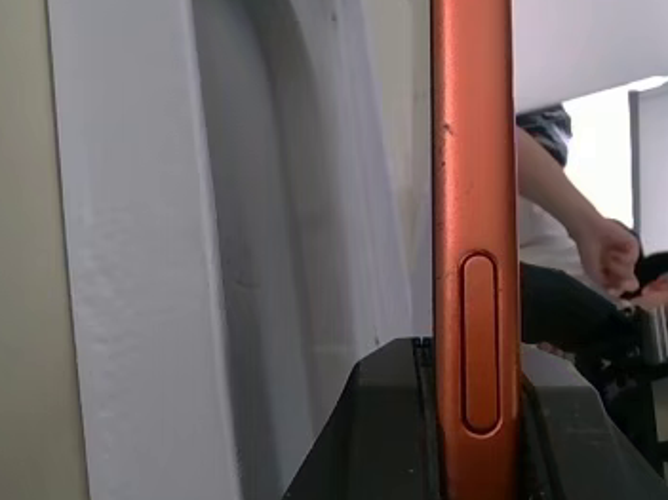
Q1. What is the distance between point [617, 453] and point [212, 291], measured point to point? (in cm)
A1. My estimate is 5.6 cm.

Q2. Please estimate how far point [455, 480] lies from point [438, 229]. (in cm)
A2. That's roughly 2.5 cm.

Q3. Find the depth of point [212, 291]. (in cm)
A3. Around 10.0 cm.

